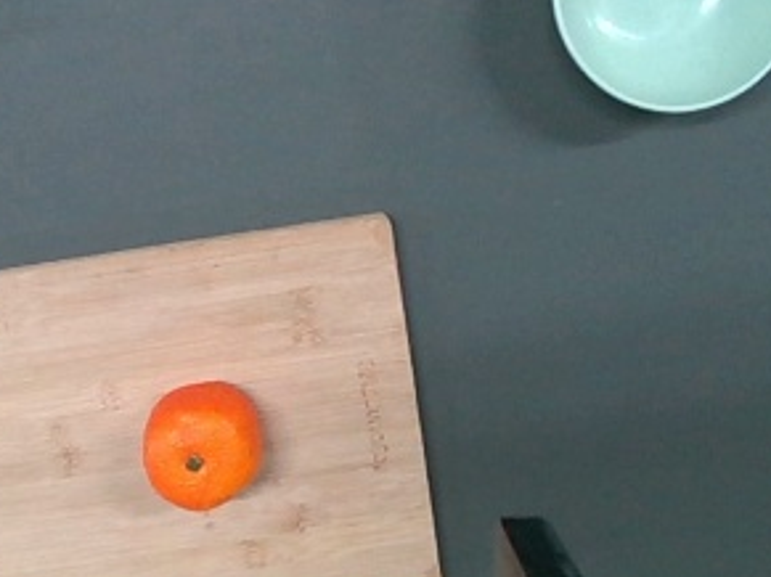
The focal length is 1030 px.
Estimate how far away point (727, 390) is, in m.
0.623
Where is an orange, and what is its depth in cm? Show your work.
Pixel: (200, 445)
Edges: (194, 386), (214, 508)
Size in the image = √((214 - 194)² + (508 - 386)²) = 124 px
Physical size ≈ 6.9 cm
Depth = focal length × physical size / size in the image = 1030 × 6.9 / 124 = 57.3 cm
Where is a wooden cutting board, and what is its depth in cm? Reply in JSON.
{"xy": [49, 430], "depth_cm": 62.1}
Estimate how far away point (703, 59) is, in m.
0.575
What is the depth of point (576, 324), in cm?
61.9
